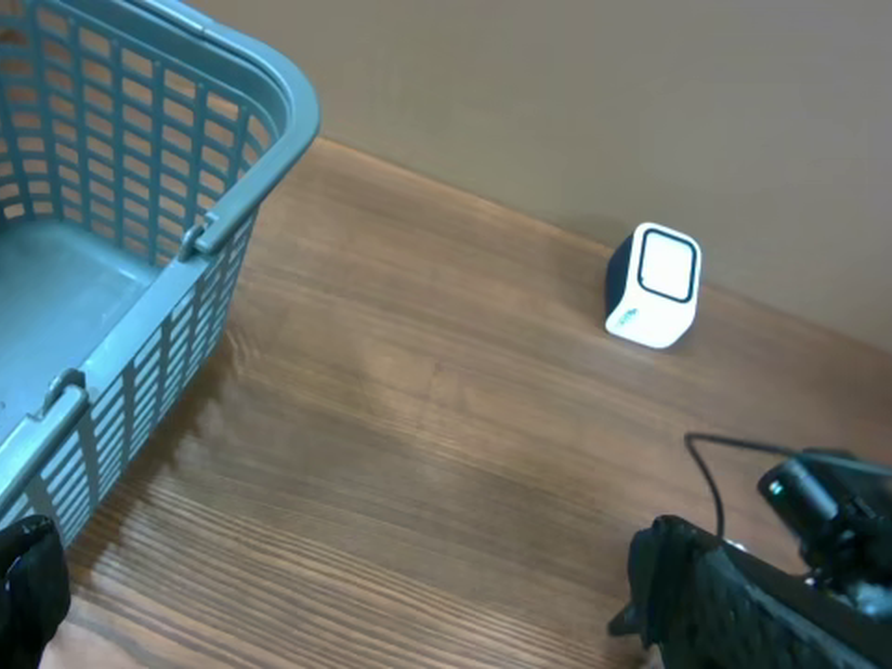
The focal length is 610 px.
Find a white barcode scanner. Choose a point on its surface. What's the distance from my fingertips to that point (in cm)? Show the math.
Where the fingertips would meet: at (353, 548), depth ≈ 9.5 cm
White barcode scanner: at (651, 279), depth ≈ 69.6 cm
Ahead = object depth − fingertip depth = 69.6 − 9.5 = 60.1 cm
Right of the fingertips ≈ 33.9 cm
Down from the fingertips ≈ -9.8 cm
Distance = √(ahead² + right² + down²) = √(60.1² + 33.9² + (-9.8)²) = 69.7 cm
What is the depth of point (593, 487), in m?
0.60
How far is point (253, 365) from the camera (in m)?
0.59
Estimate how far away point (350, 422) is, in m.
0.58
